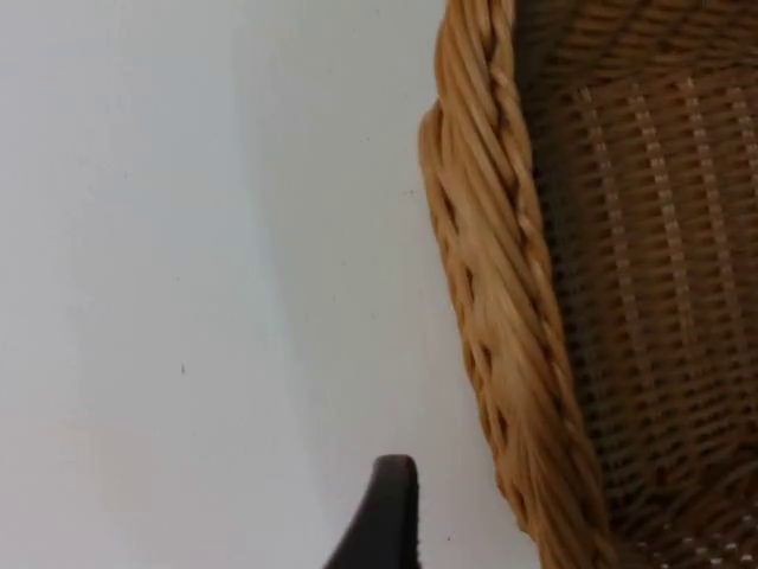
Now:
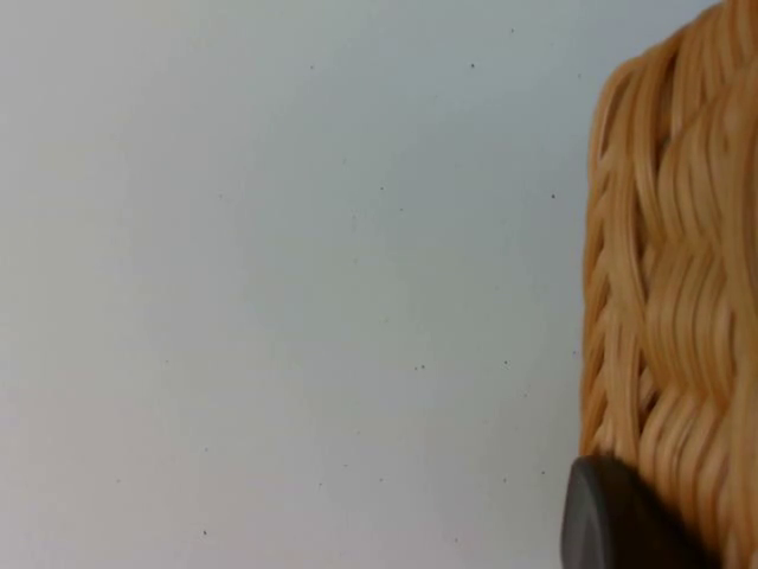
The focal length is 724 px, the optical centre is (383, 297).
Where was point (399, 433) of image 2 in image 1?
[387, 261]
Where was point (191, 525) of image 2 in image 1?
[166, 357]
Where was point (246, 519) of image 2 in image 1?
[227, 351]
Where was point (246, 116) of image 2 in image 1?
out of view
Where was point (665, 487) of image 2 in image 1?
moved
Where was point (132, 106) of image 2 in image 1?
out of view
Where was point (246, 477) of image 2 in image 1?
[224, 306]
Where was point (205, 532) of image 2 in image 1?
[182, 365]
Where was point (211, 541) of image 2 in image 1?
[189, 374]
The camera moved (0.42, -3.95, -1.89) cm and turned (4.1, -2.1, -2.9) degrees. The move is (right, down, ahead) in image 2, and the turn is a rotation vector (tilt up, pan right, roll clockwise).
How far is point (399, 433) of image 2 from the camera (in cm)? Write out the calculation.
Match in image 1: (387, 261)
Lens distortion: small
Without the rotation = (387, 261) rotated by (-4.1, 2.1, 2.9) degrees = (414, 314)
Disparity in y = 314 - 433 = -119 px
Pixels from centre = 314 - 297 = 17 px
Depth = (focal length * move down - pixels from centre * move ahead) / disparity = (724 * (-3.95) - 17 * (-1.89)) / (-119) = (-2859.8 - (-32.13)) / (-119) = -2827.67 / (-119) = 23.8 cm
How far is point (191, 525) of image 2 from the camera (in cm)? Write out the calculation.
Match in image 1: (166, 357)
Lens distortion: small
Without the rotation = (166, 357) rotated by (-4.1, 2.1, 2.9) degrees = (189, 398)
Disparity in y = 398 - 525 = -127 px
Pixels from centre = 398 - 297 = 101 px
Depth = (focal length * move down - pixels from centre * move ahead) / disparity = (724 * (-3.95) - 101 * (-1.89)) / (-127) = (-2859.8 - (-190.89)) / (-127) = -2668.91 / (-127) = 21.0 cm
